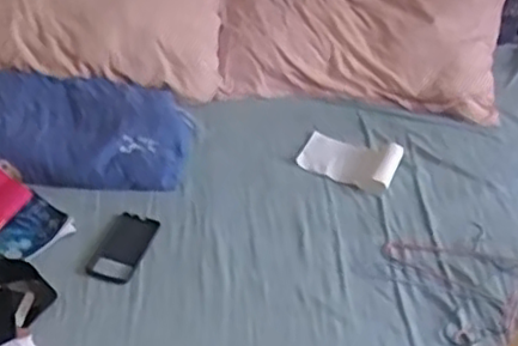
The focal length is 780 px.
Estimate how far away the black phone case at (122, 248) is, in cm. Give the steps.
Edges: (139, 216), (102, 280)
Physical size ≈ 13.0 cm
Size in pixels = sqrt((139 - 102)^2 + (280 - 216)^2) = 74 px
Depth = focal length * physical size / size in pixels = 780 * 13.0 / 74 = 137.0 cm
